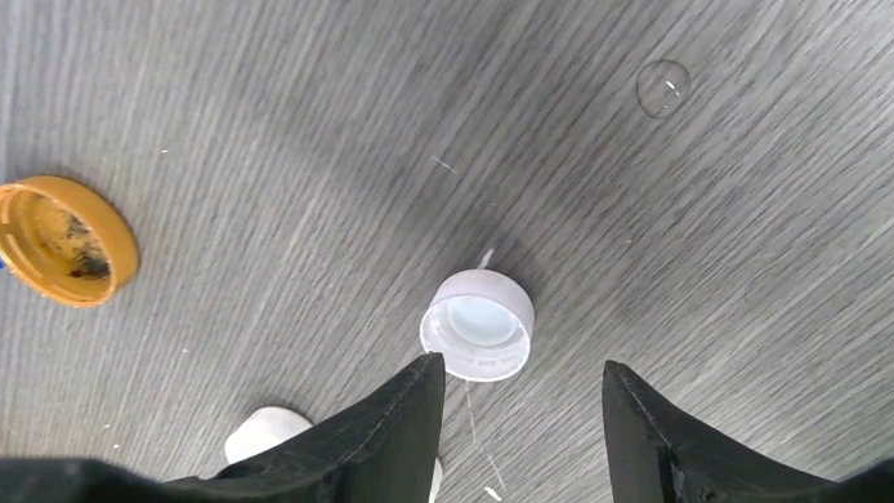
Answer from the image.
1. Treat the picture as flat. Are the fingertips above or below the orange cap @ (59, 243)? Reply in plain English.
The fingertips appear below the orange cap @ (59, 243) in the picture.
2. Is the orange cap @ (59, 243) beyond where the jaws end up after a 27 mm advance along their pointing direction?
Yes
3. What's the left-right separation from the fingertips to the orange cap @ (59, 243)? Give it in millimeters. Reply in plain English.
To line the gripper up with the orange cap @ (59, 243), it needs to move 150 mm left.
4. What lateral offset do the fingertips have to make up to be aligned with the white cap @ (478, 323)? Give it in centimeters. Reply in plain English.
For the fingers to line up with the white cap @ (478, 323), the hand should shift 1.2 cm left.
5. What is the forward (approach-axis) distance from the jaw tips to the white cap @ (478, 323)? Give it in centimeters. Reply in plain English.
The remaining forward travel before the fingers are even with the white cap @ (478, 323) is 1.7 cm.
